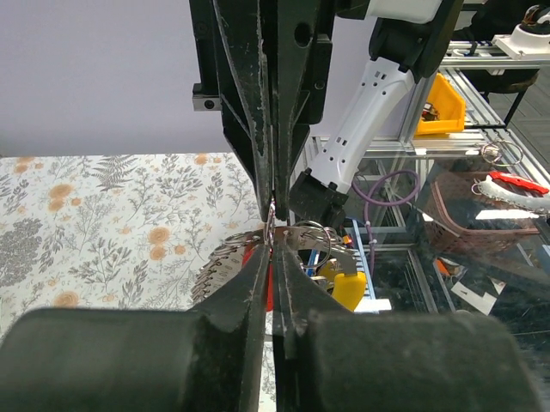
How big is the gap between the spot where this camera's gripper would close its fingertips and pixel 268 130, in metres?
0.054

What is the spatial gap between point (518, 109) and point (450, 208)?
255.4 cm

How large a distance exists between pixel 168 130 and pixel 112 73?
167 mm

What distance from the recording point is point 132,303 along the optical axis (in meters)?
0.532

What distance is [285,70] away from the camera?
14.4 cm

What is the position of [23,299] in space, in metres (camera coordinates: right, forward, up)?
(-0.411, 0.536, -0.144)

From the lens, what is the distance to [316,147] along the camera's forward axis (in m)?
0.804

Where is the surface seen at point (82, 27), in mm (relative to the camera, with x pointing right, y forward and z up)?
(-371, 628, 349)

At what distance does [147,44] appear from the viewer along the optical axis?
65.4 centimetres

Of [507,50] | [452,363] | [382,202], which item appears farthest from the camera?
[507,50]

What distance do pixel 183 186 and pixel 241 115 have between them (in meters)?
0.569

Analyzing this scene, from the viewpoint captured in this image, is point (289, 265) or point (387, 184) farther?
point (387, 184)

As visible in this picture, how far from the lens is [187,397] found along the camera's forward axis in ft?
0.095

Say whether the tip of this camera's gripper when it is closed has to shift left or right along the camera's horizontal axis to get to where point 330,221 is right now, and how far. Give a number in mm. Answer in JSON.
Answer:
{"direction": "right", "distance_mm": 84}

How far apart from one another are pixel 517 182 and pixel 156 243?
759 mm

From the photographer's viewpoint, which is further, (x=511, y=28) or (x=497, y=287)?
(x=511, y=28)

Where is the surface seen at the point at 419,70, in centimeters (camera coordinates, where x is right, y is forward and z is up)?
(19.6, 45.6, 19.2)

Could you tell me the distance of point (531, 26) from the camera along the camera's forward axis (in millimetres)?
1079

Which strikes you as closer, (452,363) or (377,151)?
(452,363)

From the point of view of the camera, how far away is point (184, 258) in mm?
590

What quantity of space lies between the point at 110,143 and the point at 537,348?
940 mm

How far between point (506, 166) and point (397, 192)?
28.9cm

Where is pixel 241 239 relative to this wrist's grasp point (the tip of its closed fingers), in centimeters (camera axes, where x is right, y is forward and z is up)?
(-1.4, 1.2, 0.4)

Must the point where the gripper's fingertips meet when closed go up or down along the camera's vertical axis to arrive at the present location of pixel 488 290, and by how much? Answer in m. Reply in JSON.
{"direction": "down", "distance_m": 0.116}

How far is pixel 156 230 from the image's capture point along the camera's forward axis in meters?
0.633

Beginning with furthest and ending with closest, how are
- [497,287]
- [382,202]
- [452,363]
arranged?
[382,202] → [497,287] → [452,363]

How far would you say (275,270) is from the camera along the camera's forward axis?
0.364 ft
